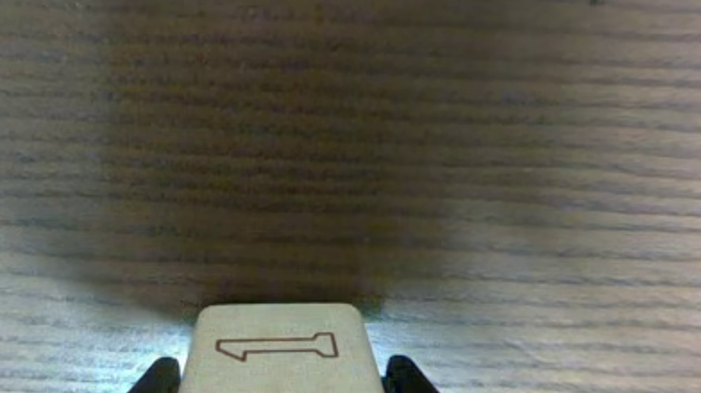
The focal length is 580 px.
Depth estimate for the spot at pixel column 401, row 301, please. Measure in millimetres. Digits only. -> 112
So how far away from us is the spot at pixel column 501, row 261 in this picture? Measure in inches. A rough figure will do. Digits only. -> 4
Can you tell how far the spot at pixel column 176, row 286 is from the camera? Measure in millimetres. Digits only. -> 105
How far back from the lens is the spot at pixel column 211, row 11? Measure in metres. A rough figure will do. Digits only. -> 0.09
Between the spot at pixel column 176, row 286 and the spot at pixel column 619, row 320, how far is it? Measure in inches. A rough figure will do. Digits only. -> 3
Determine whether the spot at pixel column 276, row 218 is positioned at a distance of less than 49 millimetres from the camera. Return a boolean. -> false
